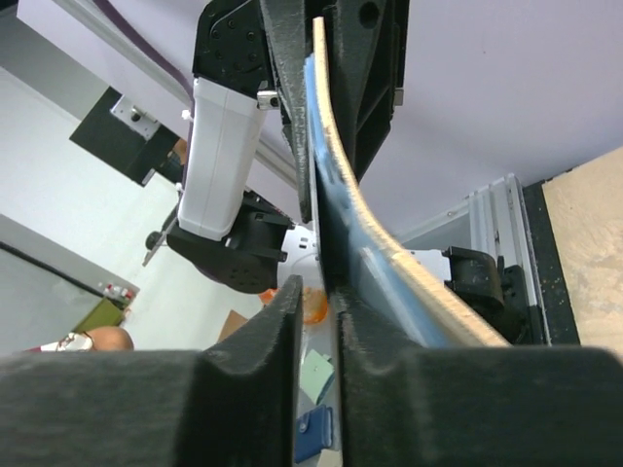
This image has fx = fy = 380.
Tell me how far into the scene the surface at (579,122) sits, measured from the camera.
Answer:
21.9 in
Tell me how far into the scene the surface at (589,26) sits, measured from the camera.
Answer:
18.4 in
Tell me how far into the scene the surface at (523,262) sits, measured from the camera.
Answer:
21.9 in
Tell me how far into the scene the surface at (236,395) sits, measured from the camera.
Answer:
1.9 in
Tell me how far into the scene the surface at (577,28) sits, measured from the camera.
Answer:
18.5 in
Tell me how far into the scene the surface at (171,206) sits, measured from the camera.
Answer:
113.8 in
